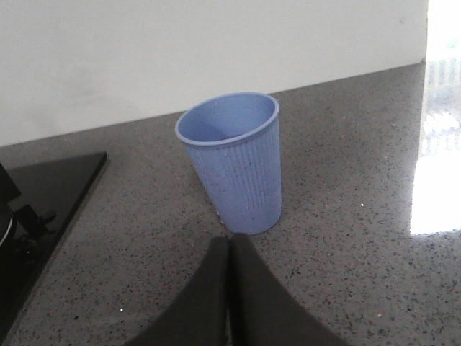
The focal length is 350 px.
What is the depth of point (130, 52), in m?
0.517
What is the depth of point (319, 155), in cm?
38.5
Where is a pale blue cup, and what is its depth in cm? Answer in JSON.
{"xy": [234, 162], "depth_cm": 25.1}
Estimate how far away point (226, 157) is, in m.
0.248
